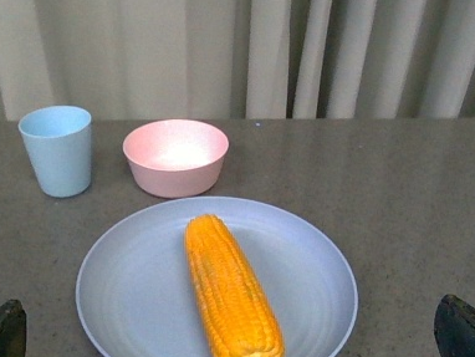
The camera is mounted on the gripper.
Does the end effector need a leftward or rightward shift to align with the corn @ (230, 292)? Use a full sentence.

Measured against the claw, the corn @ (230, 292) lies right.

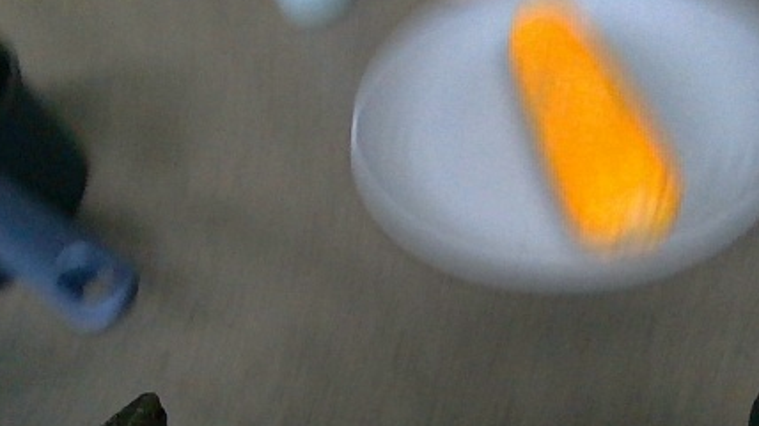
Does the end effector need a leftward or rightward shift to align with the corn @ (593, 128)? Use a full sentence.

Measured against the claw, the corn @ (593, 128) lies right.

